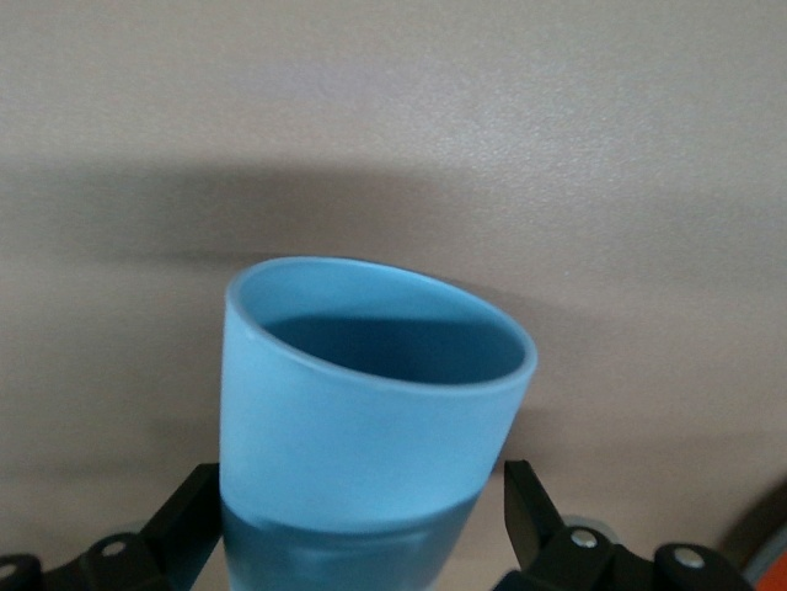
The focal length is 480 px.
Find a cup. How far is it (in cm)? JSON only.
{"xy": [375, 381], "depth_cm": 9.4}
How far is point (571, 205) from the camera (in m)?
0.144
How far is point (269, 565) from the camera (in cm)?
11.6
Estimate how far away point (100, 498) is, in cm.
16.5
